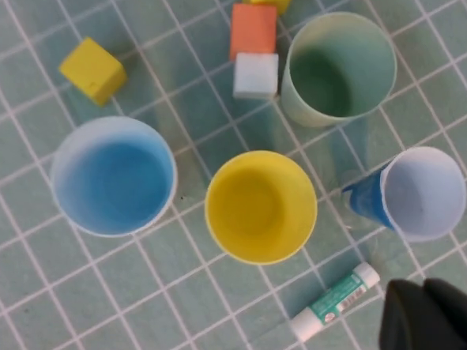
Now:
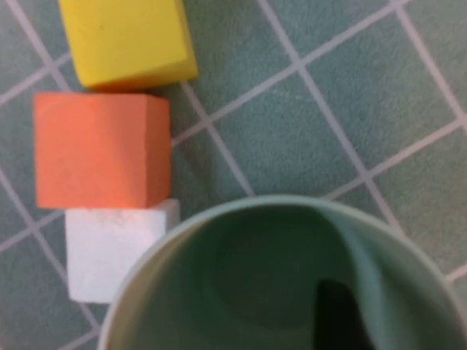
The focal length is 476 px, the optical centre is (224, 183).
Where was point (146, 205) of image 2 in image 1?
[272, 51]
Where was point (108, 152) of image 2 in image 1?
[257, 29]
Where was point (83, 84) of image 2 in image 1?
[251, 2]
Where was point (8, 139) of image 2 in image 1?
[194, 35]
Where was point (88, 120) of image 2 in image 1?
[251, 16]
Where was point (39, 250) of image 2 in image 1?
[207, 86]
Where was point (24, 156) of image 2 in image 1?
[201, 43]
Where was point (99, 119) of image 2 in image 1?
[255, 16]
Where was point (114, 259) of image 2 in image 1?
[256, 76]
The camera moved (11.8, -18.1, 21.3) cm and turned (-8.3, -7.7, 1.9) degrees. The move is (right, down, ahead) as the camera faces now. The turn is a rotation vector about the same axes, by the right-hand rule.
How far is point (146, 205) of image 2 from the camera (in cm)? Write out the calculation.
Same point in image 1: (272, 51)
Lens distortion: small
Corrected for the turn = (272, 51) rotated by (8.3, 7.7, -1.9) degrees = (336, -34)
Disparity in y = -34 - 205 = -239 px
Pixels from centre = -34 - 183 = -217 px
Depth = (focal length * move down - pixels from centre * move ahead) / disparity = (476 * (-18.1) - (-217) * 21.3) / (-239) = (-8615.6 - (-4622.1)) / (-239) = -3993.5 / (-239) = 16.7 cm
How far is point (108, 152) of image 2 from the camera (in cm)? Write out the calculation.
Same point in image 1: (257, 29)
Lens distortion: small
Corrected for the turn = (257, 29) rotated by (8.3, 7.7, -1.9) degrees = (320, -58)
Disparity in x = 320 - 108 = 212 px
Pixels from centre = 320 - 224 = 96 px
Depth = (focal length * move right - pixels from centre * move ahead) / disparity = (476 * 11.8 - 96 * 21.3) / 212 = (5616.8 - 2044.8) / 212 = 3572 / 212 = 16.8 cm
